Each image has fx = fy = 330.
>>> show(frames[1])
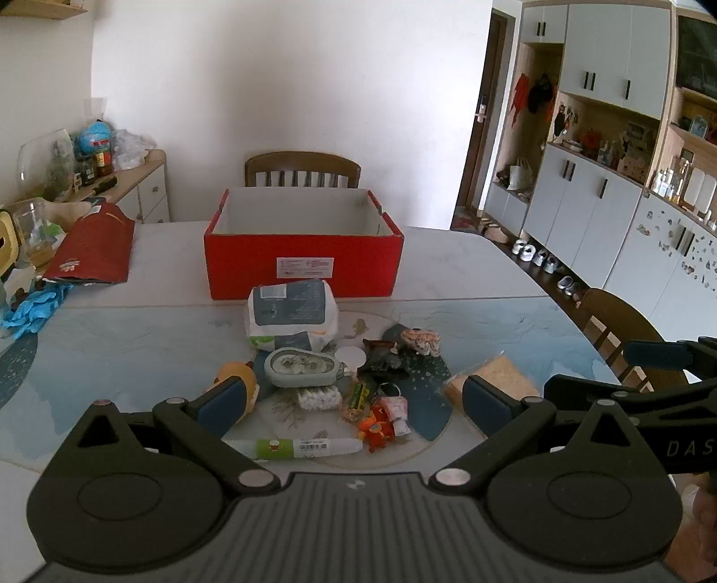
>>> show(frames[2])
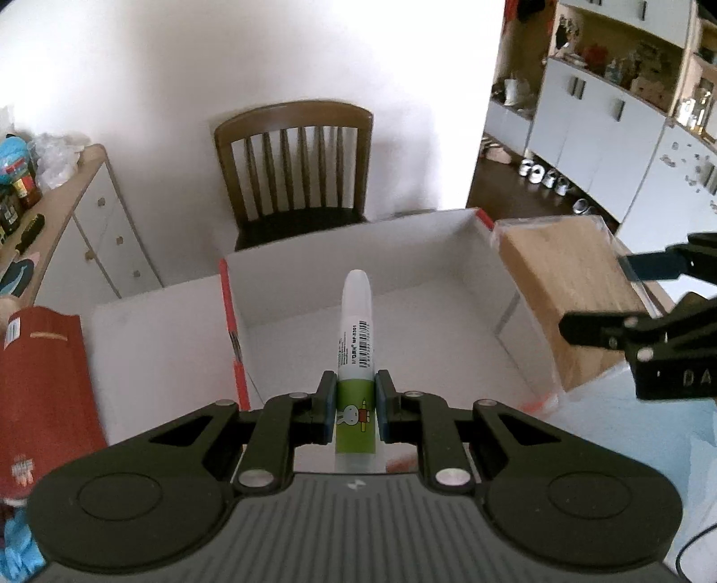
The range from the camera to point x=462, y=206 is 1396 millimeters.
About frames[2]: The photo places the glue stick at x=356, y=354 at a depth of 154 millimeters.
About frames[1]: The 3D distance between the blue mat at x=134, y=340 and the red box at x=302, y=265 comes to 265 millimeters.
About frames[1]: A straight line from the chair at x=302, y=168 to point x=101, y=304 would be 993 millimeters long.
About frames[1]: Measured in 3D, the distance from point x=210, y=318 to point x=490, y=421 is 425 millimeters.
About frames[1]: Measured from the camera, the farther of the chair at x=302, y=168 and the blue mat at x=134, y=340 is the chair.
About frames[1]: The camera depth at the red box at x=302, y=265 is 470 millimeters.
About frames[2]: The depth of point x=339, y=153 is 957 millimeters.
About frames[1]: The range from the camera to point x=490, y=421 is 106 millimeters.
